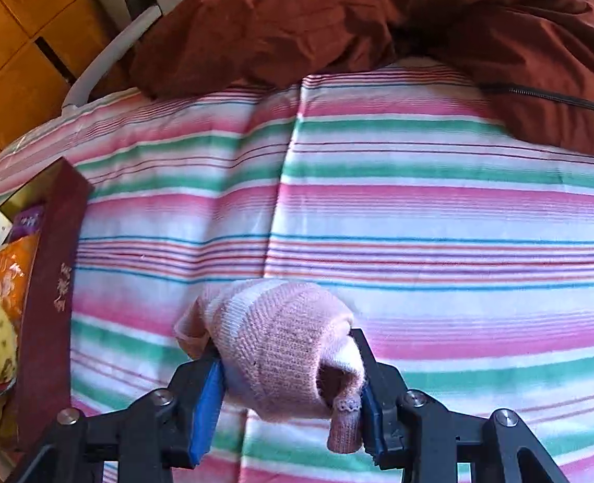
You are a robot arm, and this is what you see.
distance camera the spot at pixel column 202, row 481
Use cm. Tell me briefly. 14.3 centimeters from the camera.
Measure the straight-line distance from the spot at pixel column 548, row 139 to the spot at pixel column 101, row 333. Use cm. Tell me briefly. approx 38.3 centimeters
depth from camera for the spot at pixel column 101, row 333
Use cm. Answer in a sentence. I'd say 20.7 centimeters.
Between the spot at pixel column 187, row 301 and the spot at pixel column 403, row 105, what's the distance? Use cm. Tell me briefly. 22.5 centimeters or so.
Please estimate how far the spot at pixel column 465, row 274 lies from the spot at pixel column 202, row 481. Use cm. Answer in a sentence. They're about 19.6 centimeters apart.
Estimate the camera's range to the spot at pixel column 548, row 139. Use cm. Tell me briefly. Roughly 18.7 centimeters from the viewpoint.
